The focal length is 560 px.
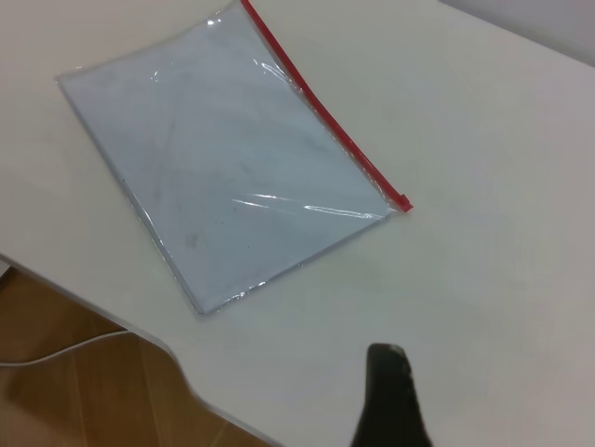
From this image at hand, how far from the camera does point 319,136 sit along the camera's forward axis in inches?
23.72

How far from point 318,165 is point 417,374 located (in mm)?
229

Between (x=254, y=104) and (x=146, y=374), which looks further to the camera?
(x=146, y=374)

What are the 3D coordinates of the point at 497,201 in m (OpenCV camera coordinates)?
(0.211, -0.028, 0.586)

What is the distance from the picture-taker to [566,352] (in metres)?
0.507

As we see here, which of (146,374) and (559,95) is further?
(146,374)

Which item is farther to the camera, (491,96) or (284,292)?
(491,96)

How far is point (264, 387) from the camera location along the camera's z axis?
18.08 inches

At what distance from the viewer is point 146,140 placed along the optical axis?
0.573 meters

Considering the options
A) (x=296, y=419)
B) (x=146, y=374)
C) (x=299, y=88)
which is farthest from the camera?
(x=146, y=374)

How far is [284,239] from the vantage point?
53.1cm

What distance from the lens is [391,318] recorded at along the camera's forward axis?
50.3 cm

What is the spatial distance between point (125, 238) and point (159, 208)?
0.142 feet

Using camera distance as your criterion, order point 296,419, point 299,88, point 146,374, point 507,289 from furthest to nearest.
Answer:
point 146,374 → point 299,88 → point 507,289 → point 296,419

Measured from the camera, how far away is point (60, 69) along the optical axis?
2.000ft

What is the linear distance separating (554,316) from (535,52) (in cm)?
36.2

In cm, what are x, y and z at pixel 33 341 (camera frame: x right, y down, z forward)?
(-59.8, 26.1, 131.8)

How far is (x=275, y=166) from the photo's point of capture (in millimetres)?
575

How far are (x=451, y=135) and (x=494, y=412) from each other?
0.298 metres

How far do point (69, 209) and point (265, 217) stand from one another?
0.591ft

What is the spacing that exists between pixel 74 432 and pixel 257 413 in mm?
932

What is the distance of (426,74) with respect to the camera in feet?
2.203

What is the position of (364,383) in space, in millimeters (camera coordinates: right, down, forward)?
(60, 128, 471)
